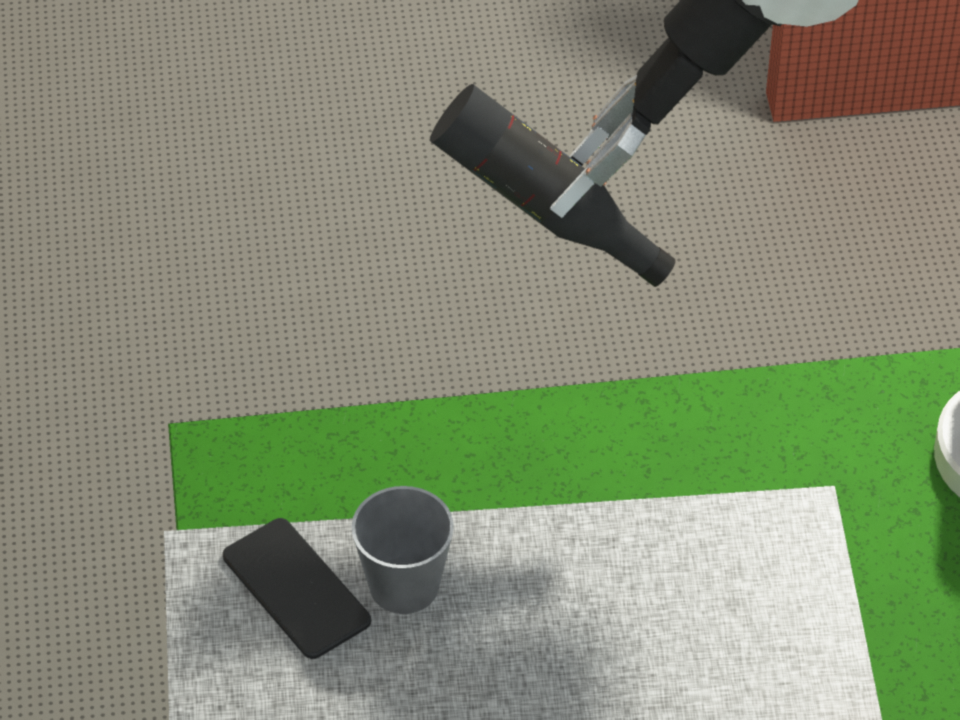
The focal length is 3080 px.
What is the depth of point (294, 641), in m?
2.65
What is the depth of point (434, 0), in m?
4.18
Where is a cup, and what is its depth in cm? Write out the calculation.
Position in the image: (403, 546)
Opposite edges: (390, 487), (426, 605)
Apparent size = √((426 - 390)² + (605 - 487)²) = 123 px
Real size ≈ 10.8 cm
Depth = focal length × real size / apparent size = 3080 × 10.8 / 123 = 270.4 cm
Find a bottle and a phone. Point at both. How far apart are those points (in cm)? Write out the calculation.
Bottle: pixel (541, 181), depth ≈ 256.8 cm
Phone: pixel (296, 588), depth ≈ 267.9 cm
Offset across the image ≈ 40.6 cm
Depth offset = 267.9 - 256.8 = 11.1 cm
Total distance = √(offset across the image² + depth offset²) = √(40.6² + 11.1²) = 42.1 cm
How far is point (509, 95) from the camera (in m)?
4.07
